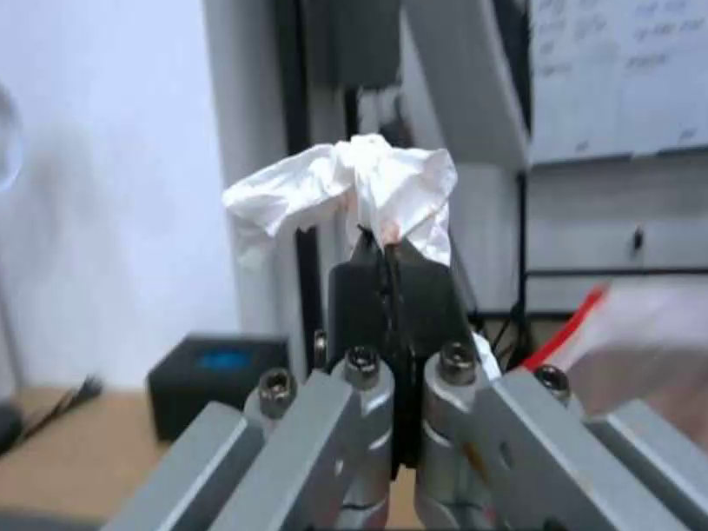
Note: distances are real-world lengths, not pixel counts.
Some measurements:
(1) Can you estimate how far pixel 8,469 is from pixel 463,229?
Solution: The distance is about 98.9 inches.
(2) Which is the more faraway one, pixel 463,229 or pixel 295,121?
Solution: Pixel 463,229 is deeper.
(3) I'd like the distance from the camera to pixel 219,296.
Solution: 29.2 inches.
